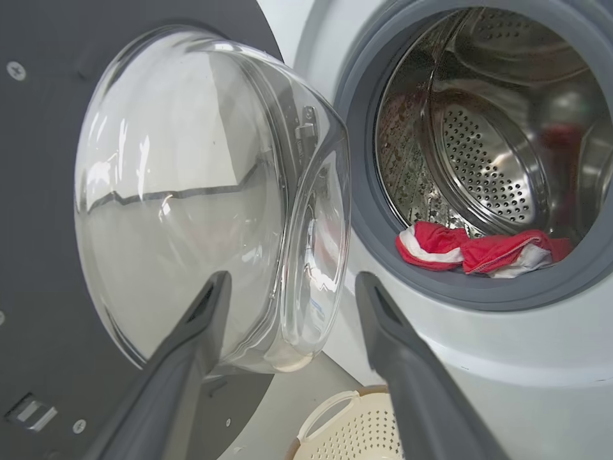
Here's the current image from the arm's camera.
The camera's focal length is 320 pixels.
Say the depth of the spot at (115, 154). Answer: ~6.6 inches
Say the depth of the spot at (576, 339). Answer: ~11.7 inches
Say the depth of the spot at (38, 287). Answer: ~5.4 inches
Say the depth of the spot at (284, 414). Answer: ~23.3 inches
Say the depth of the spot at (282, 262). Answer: ~10.2 inches
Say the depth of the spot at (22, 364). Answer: ~5.1 inches
